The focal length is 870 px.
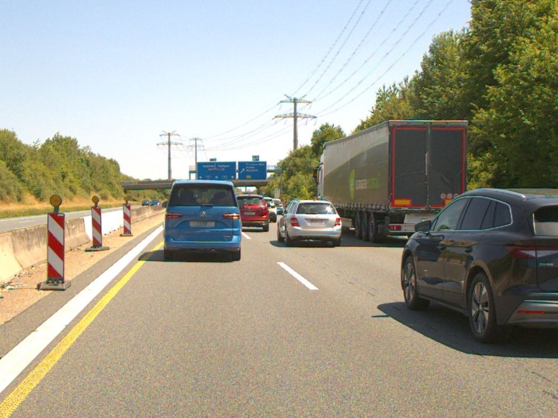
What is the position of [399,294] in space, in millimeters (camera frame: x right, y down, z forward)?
(1881, 1271, 13696)

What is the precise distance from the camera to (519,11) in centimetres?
5308

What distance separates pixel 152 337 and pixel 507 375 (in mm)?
3714

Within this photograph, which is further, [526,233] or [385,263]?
[385,263]

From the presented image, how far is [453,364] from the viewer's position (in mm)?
8099

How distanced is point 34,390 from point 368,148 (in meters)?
25.1

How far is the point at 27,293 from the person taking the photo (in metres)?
13.3

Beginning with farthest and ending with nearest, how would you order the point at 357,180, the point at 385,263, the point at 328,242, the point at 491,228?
the point at 357,180 > the point at 328,242 > the point at 385,263 > the point at 491,228

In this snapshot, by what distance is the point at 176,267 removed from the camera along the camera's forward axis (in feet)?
60.6

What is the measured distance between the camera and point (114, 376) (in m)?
7.34

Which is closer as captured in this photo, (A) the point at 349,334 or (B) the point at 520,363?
(B) the point at 520,363

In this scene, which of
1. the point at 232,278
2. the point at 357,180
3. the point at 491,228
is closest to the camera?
the point at 491,228

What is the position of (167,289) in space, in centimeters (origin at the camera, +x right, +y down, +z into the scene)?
(-181, 124, 1400)

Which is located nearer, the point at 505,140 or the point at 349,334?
the point at 349,334

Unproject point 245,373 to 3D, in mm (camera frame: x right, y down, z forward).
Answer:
(-293, 1365, 7563)

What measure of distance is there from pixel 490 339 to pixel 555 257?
1.15 m

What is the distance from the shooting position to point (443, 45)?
77.2 metres

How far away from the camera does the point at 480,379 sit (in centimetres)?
744

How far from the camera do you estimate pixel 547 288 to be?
851 centimetres

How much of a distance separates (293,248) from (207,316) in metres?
14.8

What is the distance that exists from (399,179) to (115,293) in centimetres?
1565

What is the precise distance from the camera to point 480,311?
9.60m

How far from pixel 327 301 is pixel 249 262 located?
297 inches
